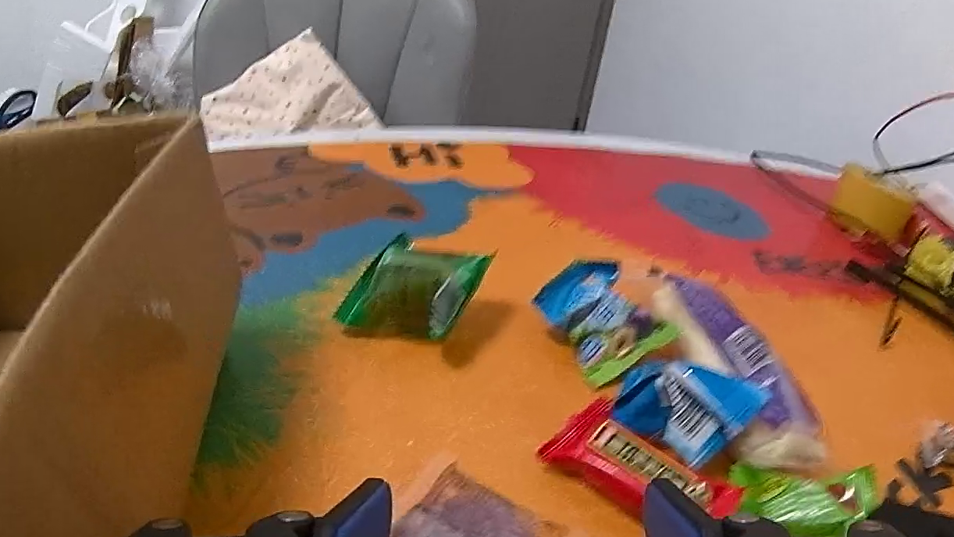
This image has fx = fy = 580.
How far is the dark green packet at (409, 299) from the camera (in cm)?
24.8
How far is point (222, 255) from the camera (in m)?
0.187
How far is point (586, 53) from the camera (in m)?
1.817
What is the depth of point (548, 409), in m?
0.236
